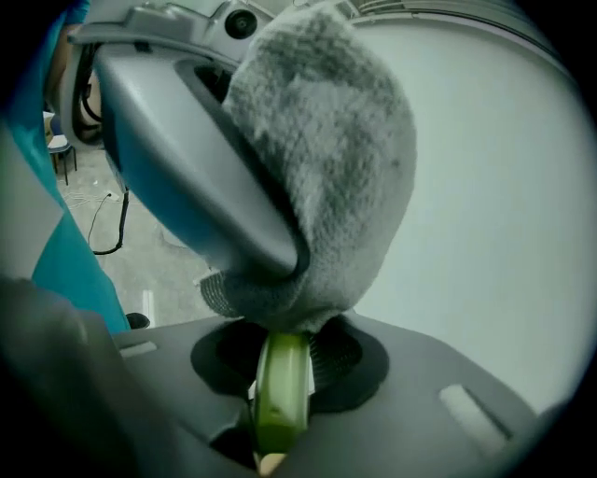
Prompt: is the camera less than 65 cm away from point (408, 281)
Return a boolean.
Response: true

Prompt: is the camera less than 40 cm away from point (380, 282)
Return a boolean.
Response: false

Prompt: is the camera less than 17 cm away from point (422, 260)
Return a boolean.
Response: false

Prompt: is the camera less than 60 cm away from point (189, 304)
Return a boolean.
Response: false

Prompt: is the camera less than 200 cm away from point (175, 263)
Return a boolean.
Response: true

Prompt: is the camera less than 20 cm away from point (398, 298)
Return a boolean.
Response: false

